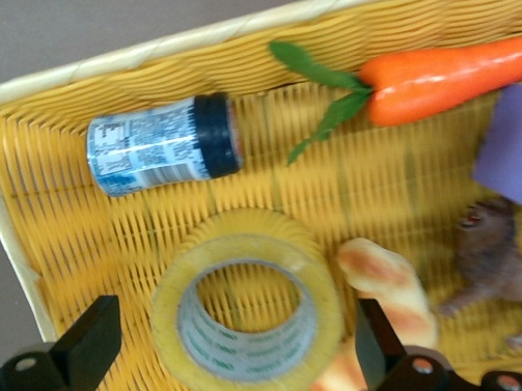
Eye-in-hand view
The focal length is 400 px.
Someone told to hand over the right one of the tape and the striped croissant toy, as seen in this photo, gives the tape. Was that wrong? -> Yes
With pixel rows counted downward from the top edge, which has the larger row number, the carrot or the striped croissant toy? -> The striped croissant toy
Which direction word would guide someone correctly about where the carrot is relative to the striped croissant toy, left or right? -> Right
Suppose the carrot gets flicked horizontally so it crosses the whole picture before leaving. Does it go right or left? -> Left
